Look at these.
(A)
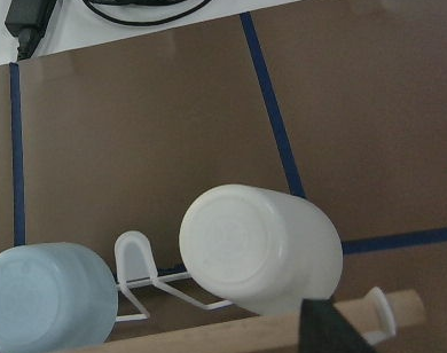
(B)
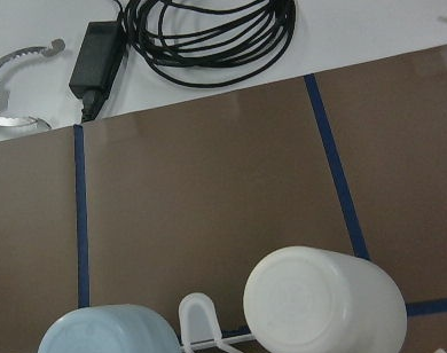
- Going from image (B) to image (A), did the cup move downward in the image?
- No
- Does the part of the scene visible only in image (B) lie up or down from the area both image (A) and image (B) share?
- Up
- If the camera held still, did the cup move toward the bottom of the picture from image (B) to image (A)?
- No
